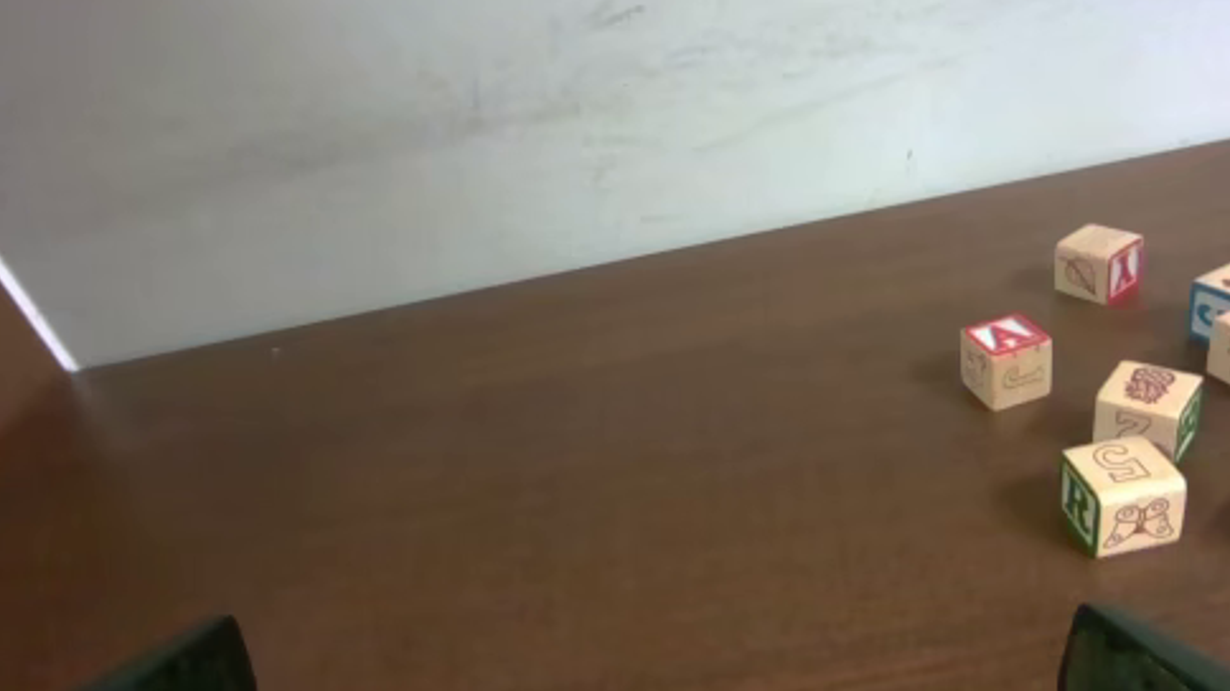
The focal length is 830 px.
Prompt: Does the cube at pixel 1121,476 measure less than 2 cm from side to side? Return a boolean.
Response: false

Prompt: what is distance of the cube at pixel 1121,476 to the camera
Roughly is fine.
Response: 29 cm

